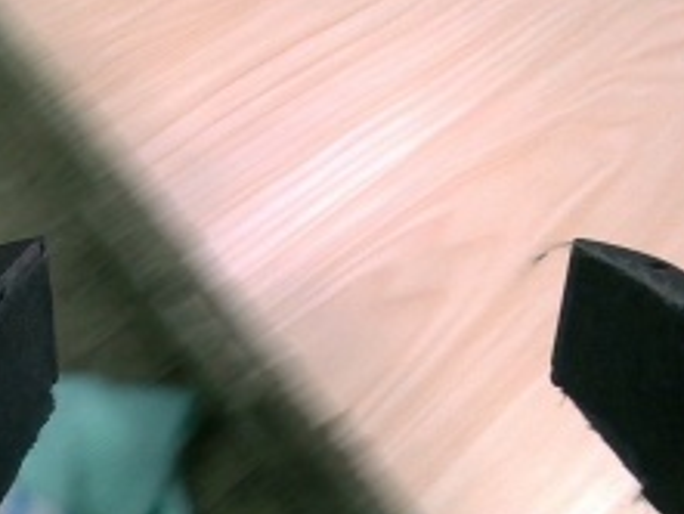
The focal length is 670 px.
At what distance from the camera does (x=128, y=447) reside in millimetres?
227

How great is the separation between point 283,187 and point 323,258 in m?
0.037

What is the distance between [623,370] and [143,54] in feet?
0.907

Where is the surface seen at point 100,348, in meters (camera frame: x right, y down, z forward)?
(-0.090, 0.034, 0.243)

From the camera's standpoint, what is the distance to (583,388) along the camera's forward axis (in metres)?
0.097

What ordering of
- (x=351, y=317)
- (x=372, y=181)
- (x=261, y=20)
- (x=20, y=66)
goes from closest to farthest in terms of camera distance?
(x=20, y=66) → (x=351, y=317) → (x=372, y=181) → (x=261, y=20)

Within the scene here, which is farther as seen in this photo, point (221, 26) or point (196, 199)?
point (221, 26)

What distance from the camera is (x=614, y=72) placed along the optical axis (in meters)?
0.352

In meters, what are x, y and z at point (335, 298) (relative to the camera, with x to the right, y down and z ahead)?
(-0.003, 0.017, 0.273)

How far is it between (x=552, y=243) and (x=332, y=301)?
101mm

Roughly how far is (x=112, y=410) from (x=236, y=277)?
0.071 meters

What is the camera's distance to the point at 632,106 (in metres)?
0.344

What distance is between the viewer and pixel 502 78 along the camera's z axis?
13.29 inches

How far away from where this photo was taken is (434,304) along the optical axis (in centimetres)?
28.0

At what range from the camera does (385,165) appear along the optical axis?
0.998 ft

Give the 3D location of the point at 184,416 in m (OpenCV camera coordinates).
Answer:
(-0.057, 0.057, 0.236)

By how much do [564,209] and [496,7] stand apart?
0.120m

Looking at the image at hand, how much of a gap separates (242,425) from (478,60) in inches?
8.38

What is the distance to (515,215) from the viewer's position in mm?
305

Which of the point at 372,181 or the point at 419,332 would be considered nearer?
the point at 419,332

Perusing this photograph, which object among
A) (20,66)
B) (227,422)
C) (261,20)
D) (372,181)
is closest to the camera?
(20,66)

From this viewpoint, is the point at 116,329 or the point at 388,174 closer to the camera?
the point at 116,329

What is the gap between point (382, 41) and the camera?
0.335 m
